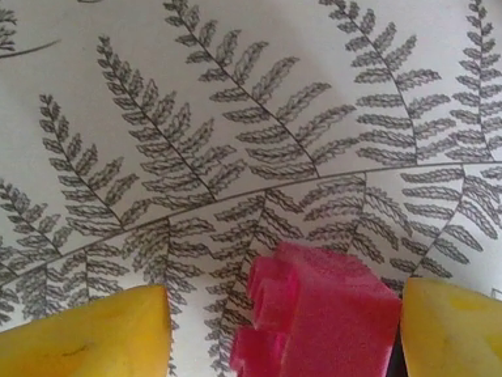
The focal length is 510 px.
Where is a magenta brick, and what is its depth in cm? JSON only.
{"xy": [311, 343], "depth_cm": 9.0}
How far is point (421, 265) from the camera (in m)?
0.125
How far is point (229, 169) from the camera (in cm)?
11.8
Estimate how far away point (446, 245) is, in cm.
12.6
